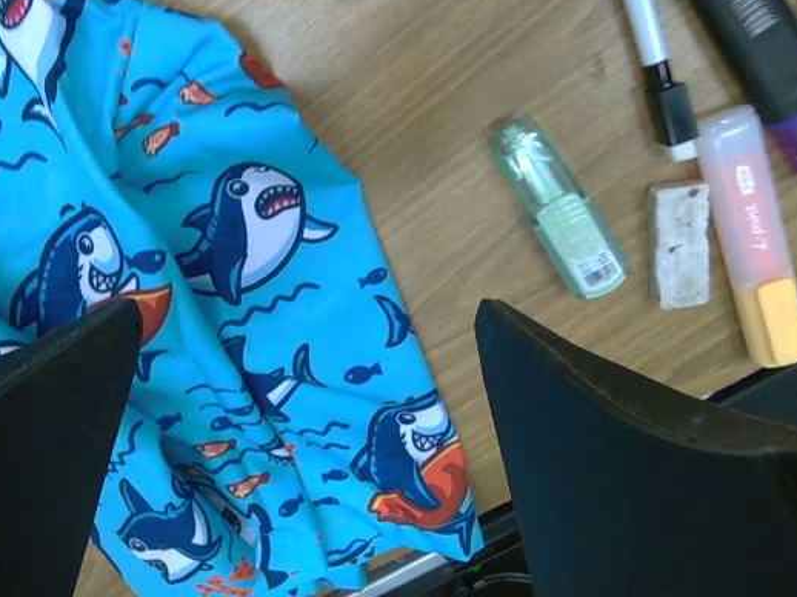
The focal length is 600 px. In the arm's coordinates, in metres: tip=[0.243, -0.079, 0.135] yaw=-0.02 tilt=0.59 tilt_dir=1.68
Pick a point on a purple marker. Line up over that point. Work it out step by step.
Purple marker: at (766, 46)
Where the gripper would land: (339, 200)
Gap right in the image ≈ 0.159 m
Gap up in the image ≈ 0.063 m
Image right, in the arm's axes = (cos(yaw), sin(yaw)) = (cos(-0.02), sin(-0.02)) = (1.000, -0.020)
Image up, in the arm's axes = (-sin(yaw), cos(yaw)) = (0.020, 1.000)
Move = gap right · image right + gap up · image up = 0.159 · (1.000, -0.020) + 0.063 · (0.020, 1.000) = (0.160, 0.060) m
Target = tip + move = (0.243, -0.079) + (0.160, 0.060) = (0.403, -0.019) m
Length of the move = √(0.160² + 0.060²) = 0.171 m
Lined up already (within 0.02 m)? 0.171 ≥ 0.02, so no
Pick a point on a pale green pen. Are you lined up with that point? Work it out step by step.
Pale green pen: at (579, 242)
Where the gripper would land: (339, 200)
Gap right in the image ≈ 0.100 m
Gap up in the image ≈ -0.014 m
Image right, in the arm's axes = (cos(yaw), sin(yaw)) = (cos(-0.02), sin(-0.02)) = (1.000, -0.020)
Image up, in the arm's axes = (-sin(yaw), cos(yaw)) = (0.020, 1.000)
Move = gap right · image right + gap up · image up = 0.100 · (1.000, -0.020) + (-0.014) · (0.020, 1.000) = (0.100, -0.016) m
Target = tip + move = (0.243, -0.079) + (0.100, -0.016) = (0.343, -0.095) m
Length of the move = √(0.100² + (-0.016)²) = 0.101 m
Lined up (within 0.02 m)? 0.101 ≥ 0.02, so no
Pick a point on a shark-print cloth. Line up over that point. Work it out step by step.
Shark-print cloth: at (48, 157)
Where the gripper would land: (339, 200)
Gap right in the image ≈ -0.110 m
Gap up in the image ≈ 0.024 m
Image right, in the arm's axes = (cos(yaw), sin(yaw)) = (cos(-0.02), sin(-0.02)) = (1.000, -0.020)
Image up, in the arm's axes = (-sin(yaw), cos(yaw)) = (0.020, 1.000)
Move = gap right · image right + gap up · image up = -0.110 · (1.000, -0.020) + 0.024 · (0.020, 1.000) = (-0.110, 0.026) m
Target = tip + move = (0.243, -0.079) + (-0.110, 0.026) = (0.133, -0.053) m
Length of the move = √((-0.110)² + 0.026²) = 0.113 m
Lined up already (within 0.02 m)? 0.113 ≥ 0.02, so no
